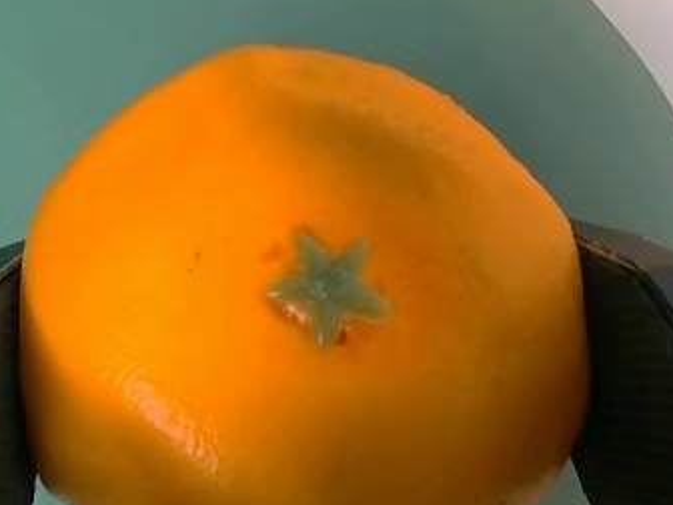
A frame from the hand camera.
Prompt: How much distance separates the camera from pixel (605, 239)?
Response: Approx. 88mm

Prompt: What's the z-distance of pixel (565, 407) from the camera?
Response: Approx. 84mm

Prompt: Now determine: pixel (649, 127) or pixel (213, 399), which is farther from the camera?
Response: Pixel (649, 127)

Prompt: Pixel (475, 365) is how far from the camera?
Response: Approx. 75mm

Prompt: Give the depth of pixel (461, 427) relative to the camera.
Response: Approx. 75mm

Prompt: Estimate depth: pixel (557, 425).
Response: Approx. 83mm

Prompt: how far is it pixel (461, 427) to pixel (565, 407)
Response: Approx. 15mm

